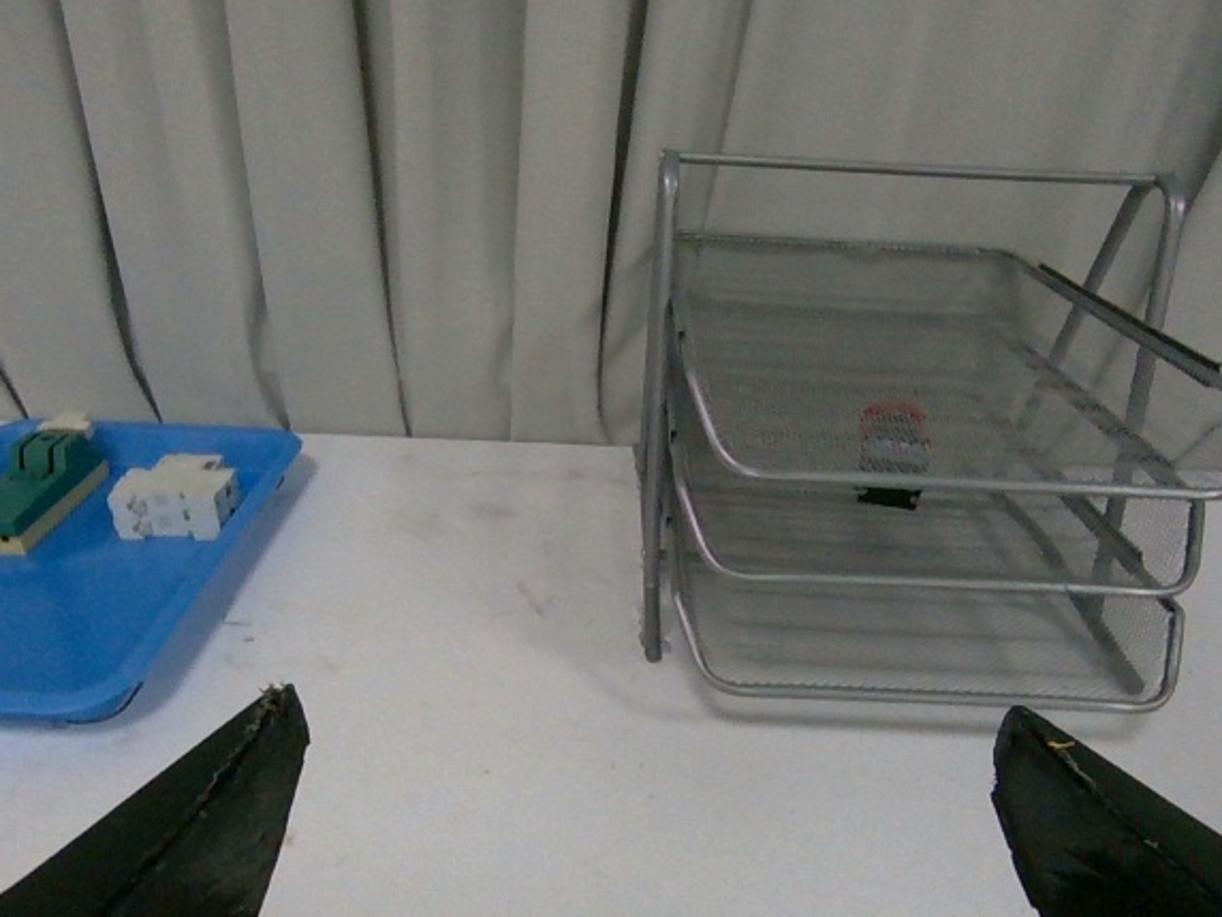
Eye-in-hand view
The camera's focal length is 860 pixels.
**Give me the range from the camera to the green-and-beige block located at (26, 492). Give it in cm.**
59.1 cm.

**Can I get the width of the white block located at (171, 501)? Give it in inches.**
3.4 in.

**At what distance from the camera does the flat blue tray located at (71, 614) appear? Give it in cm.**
52.5 cm.

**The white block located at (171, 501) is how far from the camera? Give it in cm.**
58.4 cm.

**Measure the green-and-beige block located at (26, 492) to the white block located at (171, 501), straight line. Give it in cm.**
10.7 cm.

